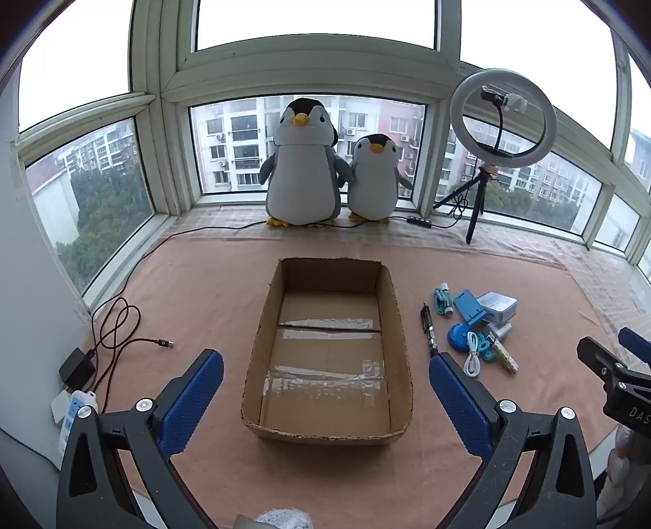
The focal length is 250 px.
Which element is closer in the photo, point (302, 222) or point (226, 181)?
point (302, 222)

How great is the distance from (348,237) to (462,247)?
0.945ft

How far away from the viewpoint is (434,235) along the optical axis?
1.915 feet

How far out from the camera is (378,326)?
365 millimetres

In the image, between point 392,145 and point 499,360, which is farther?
point 392,145

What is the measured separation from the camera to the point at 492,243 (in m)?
0.581

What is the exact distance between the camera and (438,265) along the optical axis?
49.2cm

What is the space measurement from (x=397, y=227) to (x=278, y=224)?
0.294 meters

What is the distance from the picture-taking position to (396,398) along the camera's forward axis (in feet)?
0.848

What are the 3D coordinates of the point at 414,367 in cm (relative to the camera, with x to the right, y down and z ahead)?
(12.2, 12.5, 32.0)

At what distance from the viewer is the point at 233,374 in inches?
11.94

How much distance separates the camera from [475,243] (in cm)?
57.0

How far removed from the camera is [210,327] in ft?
1.177

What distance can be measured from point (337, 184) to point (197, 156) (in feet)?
1.409

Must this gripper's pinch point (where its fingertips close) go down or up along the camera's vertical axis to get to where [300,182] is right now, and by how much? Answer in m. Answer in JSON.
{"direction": "up", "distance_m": 0.242}

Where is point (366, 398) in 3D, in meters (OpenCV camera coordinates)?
(0.049, 0.150, 0.282)

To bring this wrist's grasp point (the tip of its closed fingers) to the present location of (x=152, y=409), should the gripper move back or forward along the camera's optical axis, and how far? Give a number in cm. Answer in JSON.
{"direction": "back", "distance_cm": 7.1}

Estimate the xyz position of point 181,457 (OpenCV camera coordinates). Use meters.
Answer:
(-0.175, 0.217, 0.206)

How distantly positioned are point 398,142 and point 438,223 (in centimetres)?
24.7

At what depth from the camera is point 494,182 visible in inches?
24.46

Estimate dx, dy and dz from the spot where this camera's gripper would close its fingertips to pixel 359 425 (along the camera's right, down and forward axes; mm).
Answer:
(39, 138, 124)

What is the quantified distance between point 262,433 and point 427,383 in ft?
0.720

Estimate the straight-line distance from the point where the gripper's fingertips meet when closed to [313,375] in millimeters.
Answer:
198

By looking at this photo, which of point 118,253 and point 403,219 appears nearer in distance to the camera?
point 118,253

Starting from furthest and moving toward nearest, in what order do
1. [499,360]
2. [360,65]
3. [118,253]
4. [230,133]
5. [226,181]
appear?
[226,181], [230,133], [118,253], [360,65], [499,360]

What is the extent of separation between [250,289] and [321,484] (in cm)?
32.7

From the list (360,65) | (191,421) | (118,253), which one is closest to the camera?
(191,421)
